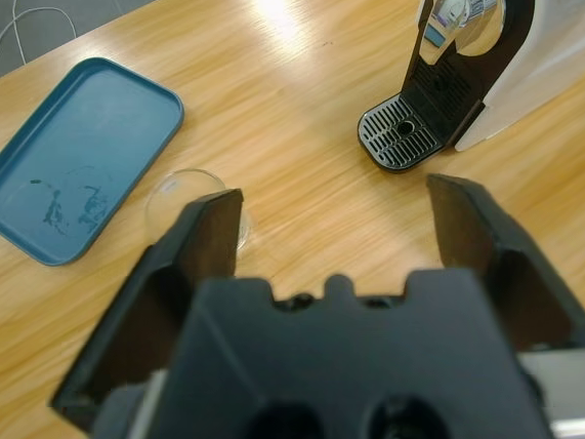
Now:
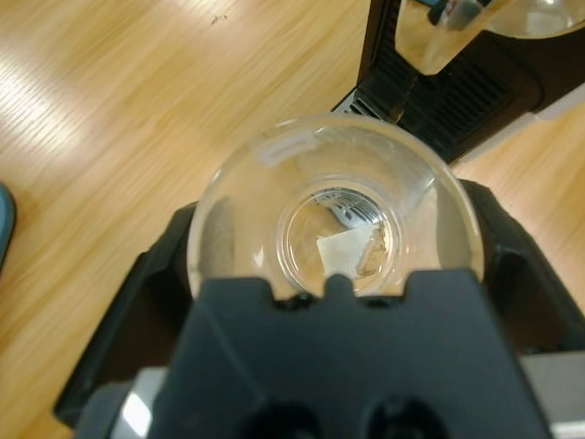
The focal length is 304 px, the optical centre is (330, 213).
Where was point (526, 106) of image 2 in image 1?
[479, 95]
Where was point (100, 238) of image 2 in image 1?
[228, 145]
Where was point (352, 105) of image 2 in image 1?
[396, 101]
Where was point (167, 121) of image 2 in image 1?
[283, 91]
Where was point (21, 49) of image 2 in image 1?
[207, 33]
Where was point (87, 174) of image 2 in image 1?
[230, 110]
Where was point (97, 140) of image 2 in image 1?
[241, 93]
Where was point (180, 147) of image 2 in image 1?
[287, 107]
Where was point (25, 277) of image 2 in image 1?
[177, 156]
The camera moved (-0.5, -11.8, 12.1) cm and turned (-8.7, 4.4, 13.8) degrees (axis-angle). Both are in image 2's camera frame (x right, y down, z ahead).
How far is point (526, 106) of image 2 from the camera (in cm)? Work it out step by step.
Match in image 1: (479, 95)
Lens distortion: small
With the camera's turn undone = (479, 95) rotated by (8.7, -4.4, -13.8) degrees = (423, 11)
Shift in x = 423 - 526 = -103 px
Pixels from centre = 423 - 330 = 93 px
Depth = (focal length * move right - pixels from centre * move ahead) / shift = (304 * (-0.5) - 93 * 12.1) / (-103) = (-152 - 1125.3) / (-103) = -1277.3 / (-103) = 12.4 cm
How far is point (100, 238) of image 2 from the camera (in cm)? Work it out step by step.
Match in image 1: (228, 145)
Lens distortion: small
With the camera's turn undone = (228, 145) rotated by (8.7, -4.4, -13.8) degrees = (176, 124)
Shift in y = 124 - 238 = -114 px
Pixels from centre = 124 - 213 = -89 px
Depth = (focal length * move down - pixels from centre * move ahead) / shift = (304 * (-11.8) - (-89) * 12.1) / (-114) = (-3587.2 - (-1076.9)) / (-114) = -2510.3 / (-114) = 22.0 cm
